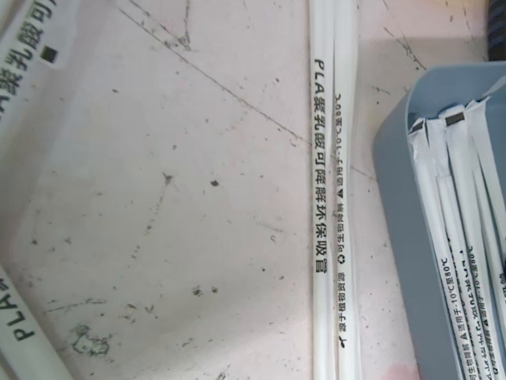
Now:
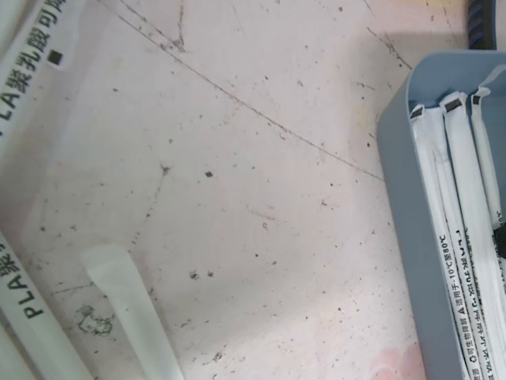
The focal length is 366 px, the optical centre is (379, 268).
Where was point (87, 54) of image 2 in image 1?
[85, 51]
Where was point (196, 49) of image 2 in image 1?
[203, 48]
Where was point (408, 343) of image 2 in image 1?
[416, 362]
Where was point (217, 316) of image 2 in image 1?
[221, 335]
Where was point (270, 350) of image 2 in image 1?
[275, 369]
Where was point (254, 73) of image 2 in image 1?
[264, 74]
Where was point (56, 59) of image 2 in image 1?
[51, 56]
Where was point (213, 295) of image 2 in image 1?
[217, 313]
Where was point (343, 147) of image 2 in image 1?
[356, 155]
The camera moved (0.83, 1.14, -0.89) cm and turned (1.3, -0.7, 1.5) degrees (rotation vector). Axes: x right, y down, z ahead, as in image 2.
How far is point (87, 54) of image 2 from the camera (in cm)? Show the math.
Same point in image 1: (85, 51)
Lens distortion: small, but non-square pixels can throw off triangulation
Depth: about 14.2 cm
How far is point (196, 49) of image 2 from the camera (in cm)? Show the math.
Same point in image 1: (203, 48)
Lens distortion: small, but non-square pixels can throw off triangulation
Depth: about 16.0 cm
